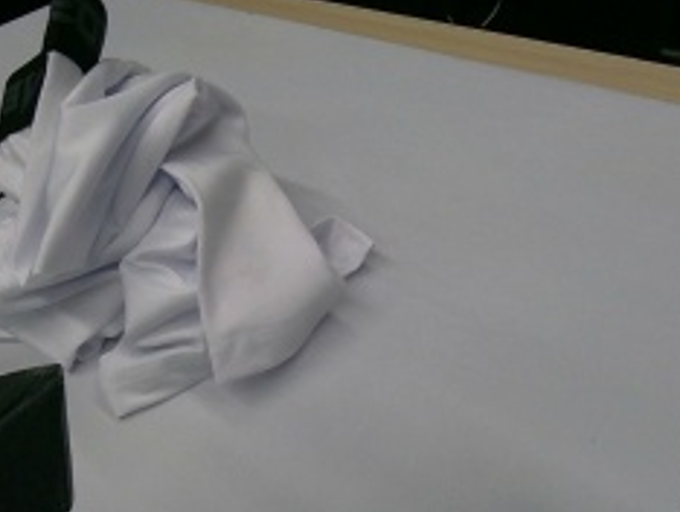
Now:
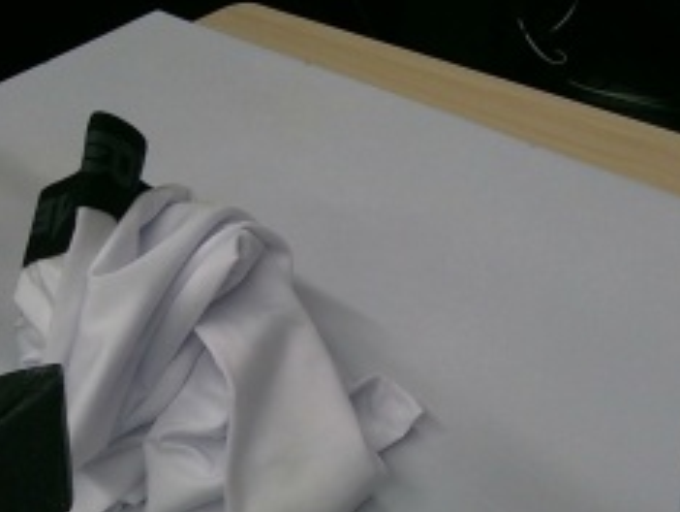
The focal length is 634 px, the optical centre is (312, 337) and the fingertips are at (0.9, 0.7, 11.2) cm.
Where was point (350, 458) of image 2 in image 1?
[310, 267]
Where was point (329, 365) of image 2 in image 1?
[287, 201]
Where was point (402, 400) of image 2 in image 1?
[356, 237]
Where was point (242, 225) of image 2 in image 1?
[199, 81]
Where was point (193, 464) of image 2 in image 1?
[167, 279]
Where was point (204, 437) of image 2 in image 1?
[177, 259]
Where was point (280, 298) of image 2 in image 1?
[237, 147]
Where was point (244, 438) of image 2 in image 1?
[213, 251]
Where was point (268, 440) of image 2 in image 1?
[235, 255]
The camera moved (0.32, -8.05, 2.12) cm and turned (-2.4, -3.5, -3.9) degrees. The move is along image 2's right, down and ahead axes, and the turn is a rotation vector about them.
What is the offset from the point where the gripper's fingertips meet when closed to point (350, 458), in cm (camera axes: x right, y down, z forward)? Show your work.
Same point in image 1: (310, 267)
Lens distortion: small
Without the rotation = (310, 267) rotated by (2.4, 3.5, 3.9) degrees = (355, 241)
Shift in y = 241 − 458 = -217 px
Pixels from centre = 241 − 337 = -96 px
Depth = (focal length × move down − pixels from centre × move ahead) / shift = (634 × (-8.05) − (-96) × 2.12) / (-217) = (-5103.7 − (-203.52)) / (-217) = -4900.18 / (-217) = 22.6 cm
Right of the camera = (x − centre x) × depth / focal length = (350 − 312) × 22.6 / 634 = 1.4 cm
Down from the camera = (y − centre y) × depth / focal length = (458 − 337) × 22.6 / 634 = 4.3 cm
From the fingertips = (right, down, depth) − fingertips = (1.4, 4.3, 22.6) − (0.9, 0.7, 11.2) = (0.5, 3.6, 11.4) cm
Between the fingers? no
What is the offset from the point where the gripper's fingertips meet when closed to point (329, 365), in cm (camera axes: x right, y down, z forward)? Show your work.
Same point in image 1: (287, 201)
Lens distortion: small
Without the rotation = (287, 201) rotated by (2.4, 3.5, 3.9) degrees = (336, 173)
Shift in y = 173 − 365 = -192 px
Pixels from centre = 173 − 337 = -164 px
Depth = (focal length × move down − pixels from centre × move ahead) / shift = (634 × (-8.05) − (-164) × 2.12) / (-192) = (-5103.7 − (-347.68)) / (-192) = -4756.02 / (-192) = 24.8 cm
Right of the camera = (x − centre x) × depth / focal length = (329 − 312) × 24.8 / 634 = 0.7 cm
Down from the camera = (y − centre y) × depth / focal length = (365 − 337) × 24.8 / 634 = 1.1 cm
From the fingertips = (right, down, depth) − fingertips = (0.7, 1.1, 24.8) − (0.9, 0.7, 11.2) = (-0.2, 0.4, 13.6) cm
Between the fingers? no
